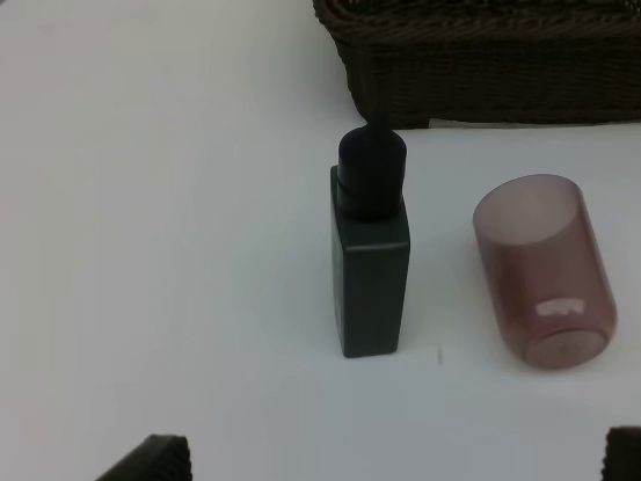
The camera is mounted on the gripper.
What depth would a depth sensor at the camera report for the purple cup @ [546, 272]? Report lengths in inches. 15.2 inches.
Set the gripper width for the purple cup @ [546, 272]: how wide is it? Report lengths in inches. 2.5 inches.
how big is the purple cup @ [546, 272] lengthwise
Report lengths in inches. 4.4 inches.
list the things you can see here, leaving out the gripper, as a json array ["dark brown basket", "dark bottle-like object with a rounded top", "pinkish see-through cup", "white surface"]
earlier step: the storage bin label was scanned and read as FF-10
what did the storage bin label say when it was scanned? the storage bin label read FF-10.
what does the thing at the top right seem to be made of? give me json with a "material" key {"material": "woven wicker or a wicker-like material"}
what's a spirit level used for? it's used to check whether a surface is perfectly horizontal or vertical.
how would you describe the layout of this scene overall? it's a plain, pale setup with just a few items, mostly in the middle and on the right. the left side is basically empty, and dark gripper tips poke in along the bottom edge.
